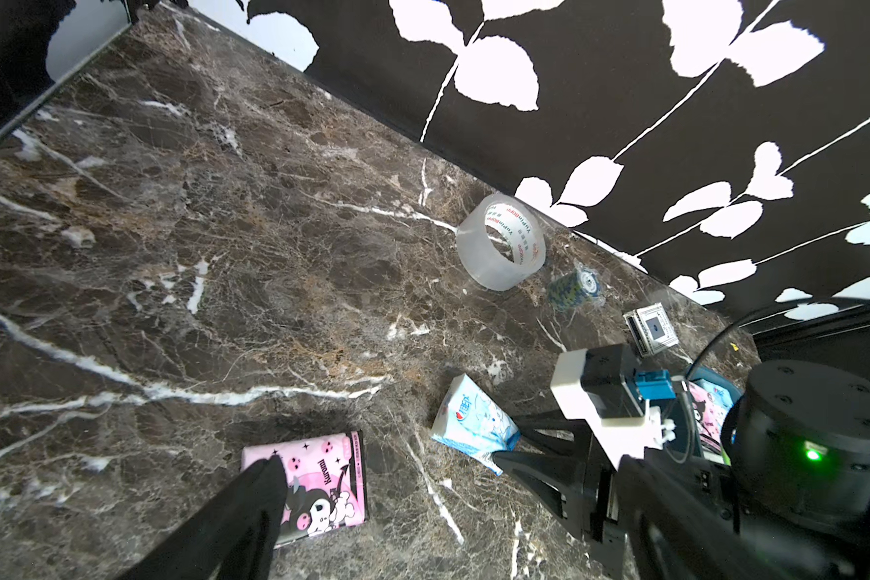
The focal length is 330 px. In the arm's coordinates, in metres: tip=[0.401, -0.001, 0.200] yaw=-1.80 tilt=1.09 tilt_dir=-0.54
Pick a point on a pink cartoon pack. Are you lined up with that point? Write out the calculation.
Pink cartoon pack: pixel (325, 485)
Where the gripper would land if lowered straight down: (333, 486)
Error right in the picture ≈ -0.005 m
Error up in the picture ≈ 0.000 m
Picture right, in the arm's axes = (cos(yaw), sin(yaw)) = (cos(-1.80), sin(-1.80)) = (-0.227, -0.974)
Picture up, in the arm's axes = (-sin(yaw), cos(yaw)) = (0.974, -0.227)
Move = error right × picture right + error up × picture up = -0.005 × (-0.227, -0.974) + 0.000 × (0.974, -0.227) = (0.001, 0.005) m
Goal = tip + move = (0.401, -0.001) + (0.001, 0.005) = (0.402, 0.004) m
Distance to move = √(0.001² + 0.005²) = 0.005 m
Lined up (within 0.02 m)? 0.005 < 0.02, so yes
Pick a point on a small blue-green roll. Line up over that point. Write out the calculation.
Small blue-green roll: pixel (576, 288)
Where the gripper would land if lowered straight down: (333, 486)
Error right in the picture ≈ 0.246 m
Error up in the picture ≈ 0.197 m
Picture right, in the arm's axes = (cos(yaw), sin(yaw)) = (cos(-1.80), sin(-1.80)) = (-0.227, -0.974)
Picture up, in the arm's axes = (-sin(yaw), cos(yaw)) = (0.974, -0.227)
Move = error right × picture right + error up × picture up = 0.246 × (-0.227, -0.974) + 0.197 × (0.974, -0.227) = (0.136, -0.284) m
Goal = tip + move = (0.401, -0.001) + (0.136, -0.284) = (0.537, -0.285) m
Distance to move = √(0.136² + (-0.284)²) = 0.315 m
Already lined up (within 0.02 m)? 0.315 ≥ 0.02, so no
